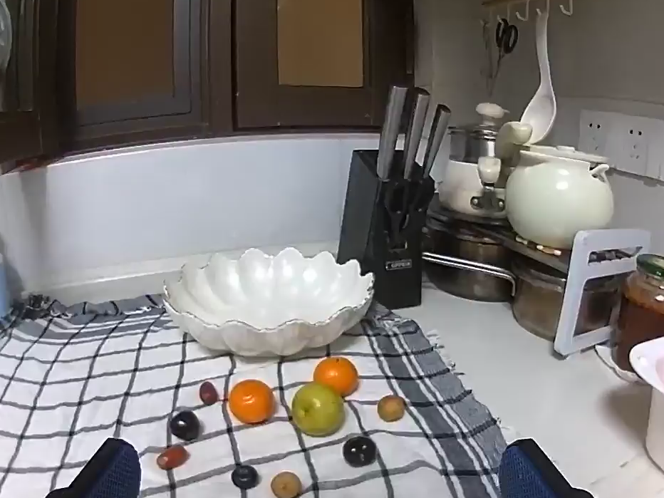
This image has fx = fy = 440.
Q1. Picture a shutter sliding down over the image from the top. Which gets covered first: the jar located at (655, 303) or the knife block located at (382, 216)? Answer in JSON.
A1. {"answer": "the knife block"}

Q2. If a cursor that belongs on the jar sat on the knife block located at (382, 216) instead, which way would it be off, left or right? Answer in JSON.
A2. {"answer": "left"}

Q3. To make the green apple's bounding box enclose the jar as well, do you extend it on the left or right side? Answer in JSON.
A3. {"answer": "right"}

